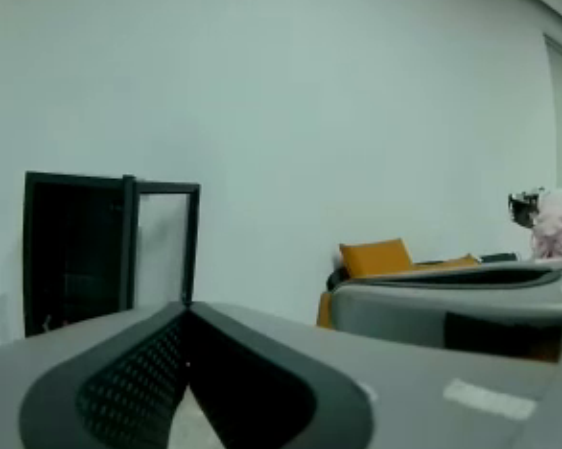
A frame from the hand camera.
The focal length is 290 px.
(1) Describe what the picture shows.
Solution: Dark gripper fingers fill the foreground over a grey surface, with a black-framed box or cabinet on the left, an orange-brown object and a grey rounded item on the right, and a plain pale wall behind.
(2) Distance of the spot at 129,20 from the lens?
Solution: 1004 millimeters
(3) Distance of the spot at 20,298 from the lens?
Solution: 1059 millimeters
(4) Which is closest to the camera between the spot at 263,286 and the point at pixel 81,250?
Solution: The point at pixel 81,250
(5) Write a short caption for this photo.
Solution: A gripper's-eye view of a pale room with an open black-framed cabinet.
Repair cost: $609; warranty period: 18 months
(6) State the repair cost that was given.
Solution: $609
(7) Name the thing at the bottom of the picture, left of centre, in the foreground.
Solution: It is a dark robot gripper with a textured inner surface.
